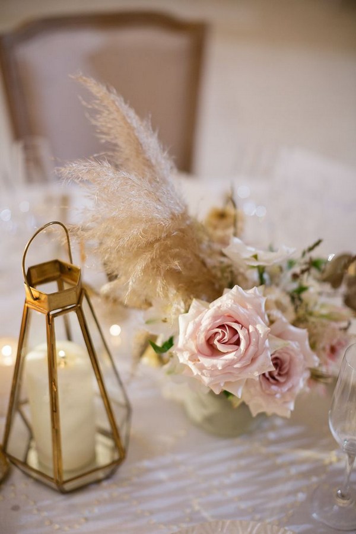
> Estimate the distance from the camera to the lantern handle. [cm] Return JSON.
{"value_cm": 54.5}
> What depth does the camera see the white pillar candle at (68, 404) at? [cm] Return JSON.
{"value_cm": 64.0}
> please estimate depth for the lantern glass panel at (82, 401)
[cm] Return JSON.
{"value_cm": 65.2}
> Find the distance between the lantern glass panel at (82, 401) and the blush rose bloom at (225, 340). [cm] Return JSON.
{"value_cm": 17.9}
